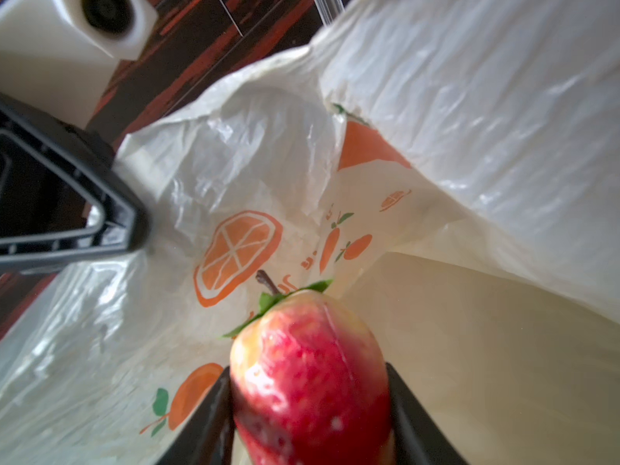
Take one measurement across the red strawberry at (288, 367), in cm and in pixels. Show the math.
Real span ~ 5.0 cm
Endpoints: (229, 367), (386, 367)
Span in the image = 386 - 229 = 157 px
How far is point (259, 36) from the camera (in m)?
0.535
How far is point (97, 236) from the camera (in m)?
0.100
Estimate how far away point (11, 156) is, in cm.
9.7
